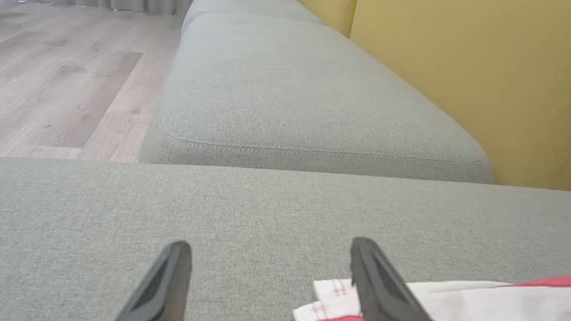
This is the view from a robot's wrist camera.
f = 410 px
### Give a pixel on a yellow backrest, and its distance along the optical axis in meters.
x=566, y=51, 0.623m

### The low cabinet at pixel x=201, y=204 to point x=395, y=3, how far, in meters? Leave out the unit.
Not in frame.

